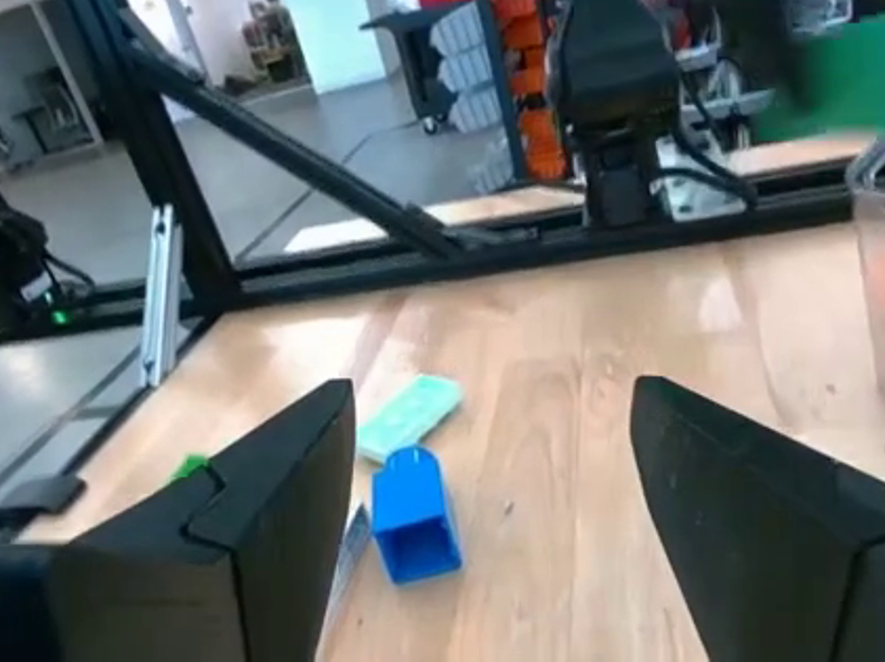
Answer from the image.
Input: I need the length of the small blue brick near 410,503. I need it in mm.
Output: Judging from the image, the small blue brick near 410,503 is about 56 mm long.
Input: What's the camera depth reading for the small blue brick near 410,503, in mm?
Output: Looking through the camera, the small blue brick near 410,503 is about 285 mm away.
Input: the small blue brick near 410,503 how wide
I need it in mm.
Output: Measured across, the small blue brick near 410,503 comes to 33 mm.
